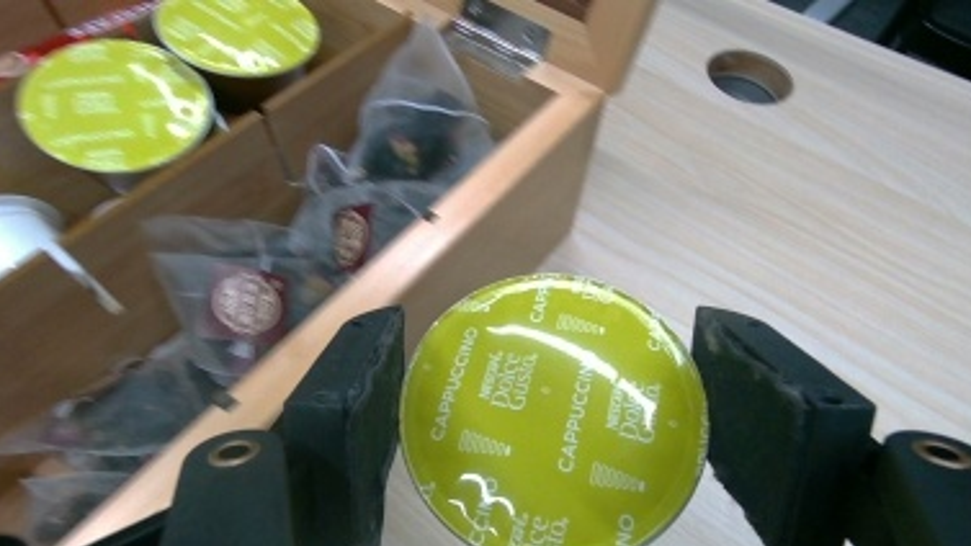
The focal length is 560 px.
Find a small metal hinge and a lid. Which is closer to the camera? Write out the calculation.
Small metal hinge: at (493, 32), depth ≈ 20.2 cm
Lid: at (555, 415), depth ≈ 7.9 cm
Comparison: 7.9 < 20.2
Closer: lid
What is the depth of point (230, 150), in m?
0.172
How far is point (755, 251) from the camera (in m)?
0.253
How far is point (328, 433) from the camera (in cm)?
6.5
